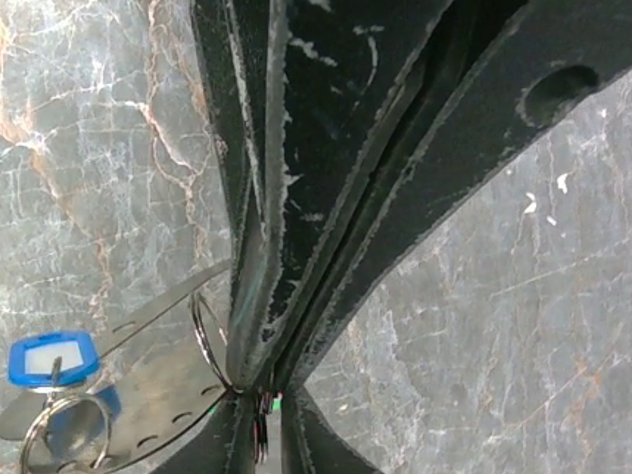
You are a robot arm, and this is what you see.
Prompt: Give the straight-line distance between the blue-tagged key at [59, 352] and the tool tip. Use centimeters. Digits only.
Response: 18.2

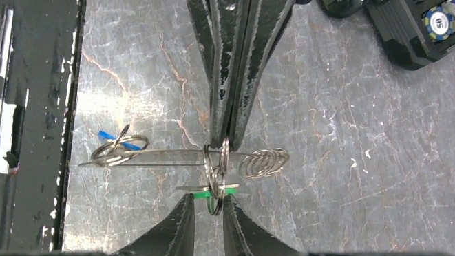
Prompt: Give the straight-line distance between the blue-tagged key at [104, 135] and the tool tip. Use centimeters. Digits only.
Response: 19.9

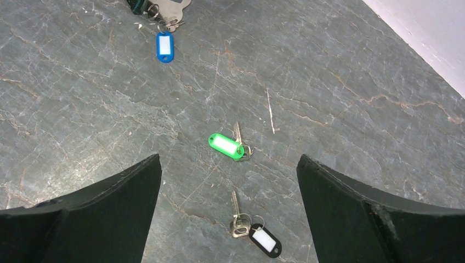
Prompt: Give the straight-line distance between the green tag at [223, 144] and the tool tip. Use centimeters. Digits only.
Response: 15.1

